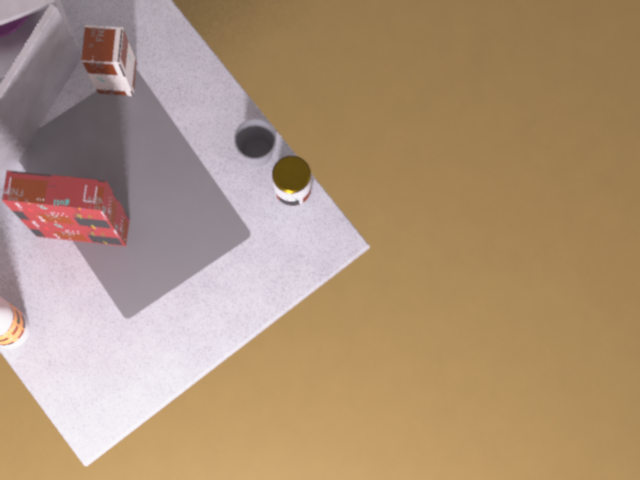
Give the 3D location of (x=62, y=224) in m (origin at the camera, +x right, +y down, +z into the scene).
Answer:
(-0.472, -0.028, 2.659)

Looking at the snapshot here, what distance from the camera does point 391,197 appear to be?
3.560m

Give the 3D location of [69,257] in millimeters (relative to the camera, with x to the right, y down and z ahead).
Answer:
(-483, 34, 2800)

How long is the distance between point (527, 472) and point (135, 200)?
1.212 meters

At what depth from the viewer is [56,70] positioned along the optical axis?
2.779 m

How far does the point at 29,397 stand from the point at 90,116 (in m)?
0.901

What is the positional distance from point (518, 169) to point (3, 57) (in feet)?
4.369

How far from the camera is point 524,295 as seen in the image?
11.509ft

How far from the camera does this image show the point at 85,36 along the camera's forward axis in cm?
267.8

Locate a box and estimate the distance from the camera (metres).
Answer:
[66,207], 2.508 metres

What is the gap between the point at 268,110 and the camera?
11.836 feet

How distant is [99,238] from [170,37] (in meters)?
0.440

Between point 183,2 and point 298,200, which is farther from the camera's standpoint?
point 183,2

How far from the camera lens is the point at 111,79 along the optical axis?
109.04 inches

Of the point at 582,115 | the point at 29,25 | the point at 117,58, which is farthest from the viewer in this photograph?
the point at 582,115

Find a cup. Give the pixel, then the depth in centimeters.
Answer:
(255, 141), 284.1 centimeters

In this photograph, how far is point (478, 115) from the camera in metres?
3.601

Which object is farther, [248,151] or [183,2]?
[183,2]

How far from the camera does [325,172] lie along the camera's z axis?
11.726ft
